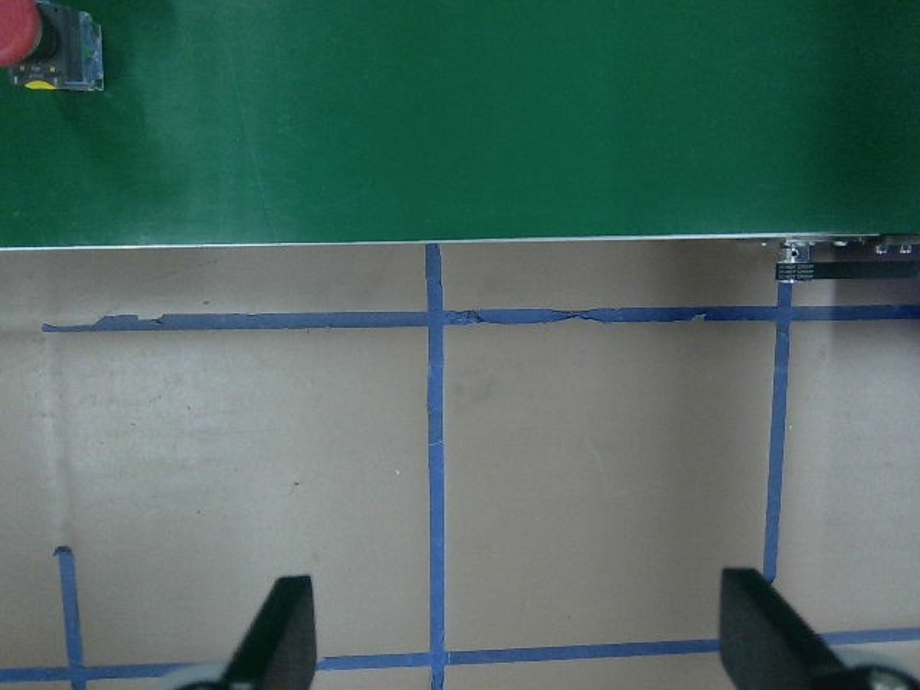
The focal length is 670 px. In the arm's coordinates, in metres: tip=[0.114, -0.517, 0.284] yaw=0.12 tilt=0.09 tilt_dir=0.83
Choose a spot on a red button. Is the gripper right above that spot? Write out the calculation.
Red button: at (29, 38)
Going straight down, the gripper lands at: (454, 408)
Error right in the picture ≈ -0.192 m
Error up in the picture ≈ 0.191 m
Picture right, in the arm's axes = (cos(yaw), sin(yaw)) = (cos(0.12), sin(0.12)) = (0.993, 0.120)
Picture up, in the arm's axes = (-sin(yaw), cos(yaw)) = (-0.120, 0.993)
Move = error right · picture right + error up · picture up = -0.192 · (0.993, 0.120) + 0.191 · (-0.120, 0.993) = (-0.214, 0.167) m
Goal = tip + move = (0.114, -0.517) + (-0.214, 0.167) = (-0.100, -0.350) m
Distance to move = √((-0.214)² + 0.167²) = 0.271 m
Lined up (within 0.02 m)? 0.271 ≥ 0.02, so no
